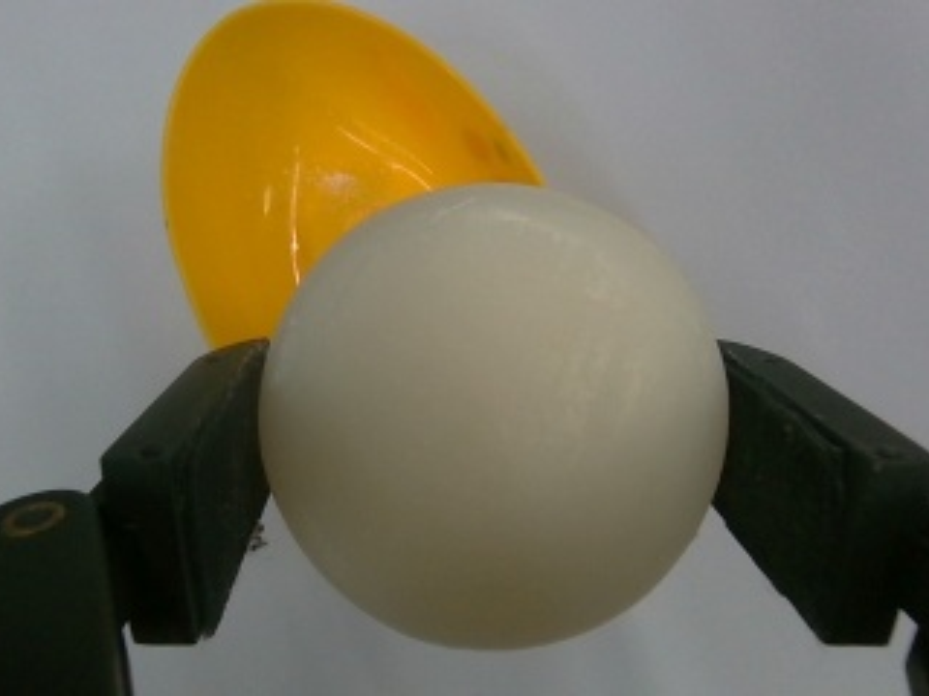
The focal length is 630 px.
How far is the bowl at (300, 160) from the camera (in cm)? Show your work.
Actual size ≈ 7.2 cm
Edge pixels: (167, 220), (445, 65)
Apparent size = sqrt((445 - 167)^2 + (220 - 65)^2) = 318 px
Depth = focal length * actual size / apparent size = 630 * 7.2 / 318 = 14.3 cm
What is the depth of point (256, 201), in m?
0.150
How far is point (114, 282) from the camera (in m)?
0.190
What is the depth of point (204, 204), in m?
0.141
